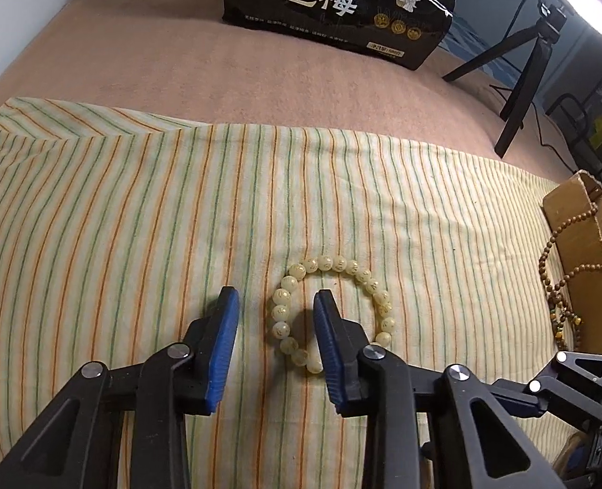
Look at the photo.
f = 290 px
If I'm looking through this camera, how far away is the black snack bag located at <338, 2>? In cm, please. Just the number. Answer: 20.7
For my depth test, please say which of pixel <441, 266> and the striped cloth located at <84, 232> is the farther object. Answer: pixel <441, 266>
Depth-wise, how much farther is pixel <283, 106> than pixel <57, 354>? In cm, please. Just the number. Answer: 9.8
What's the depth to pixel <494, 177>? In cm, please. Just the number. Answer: 22.5
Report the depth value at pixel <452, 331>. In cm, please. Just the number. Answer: 14.7
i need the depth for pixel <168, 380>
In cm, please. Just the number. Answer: 6.4
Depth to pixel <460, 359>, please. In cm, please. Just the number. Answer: 14.1
